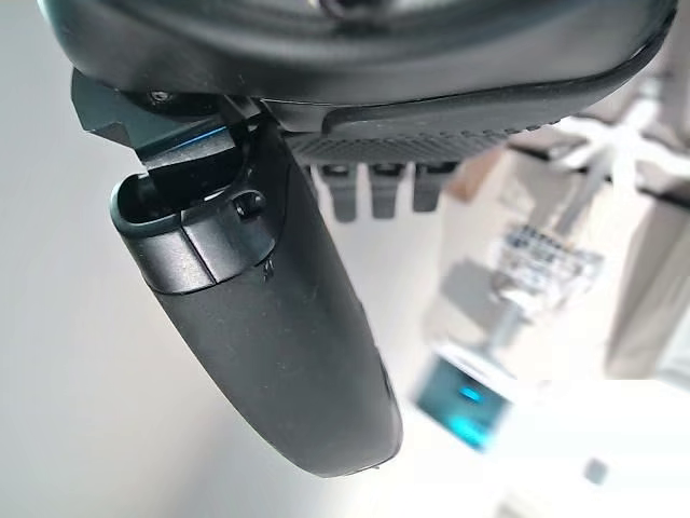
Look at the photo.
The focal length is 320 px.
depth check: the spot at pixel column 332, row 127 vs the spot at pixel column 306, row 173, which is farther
the spot at pixel column 306, row 173

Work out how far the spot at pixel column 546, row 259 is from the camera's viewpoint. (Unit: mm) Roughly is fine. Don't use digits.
nine hundred twenty-three millimetres

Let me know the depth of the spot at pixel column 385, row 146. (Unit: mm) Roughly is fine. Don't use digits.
seventy-six millimetres

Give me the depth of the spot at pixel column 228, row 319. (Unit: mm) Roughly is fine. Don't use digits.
sixty-four millimetres

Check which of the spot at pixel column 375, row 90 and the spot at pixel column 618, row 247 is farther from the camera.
the spot at pixel column 618, row 247

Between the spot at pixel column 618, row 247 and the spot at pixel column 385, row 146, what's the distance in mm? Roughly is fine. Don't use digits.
one thousand three hundred thirty-seven millimetres

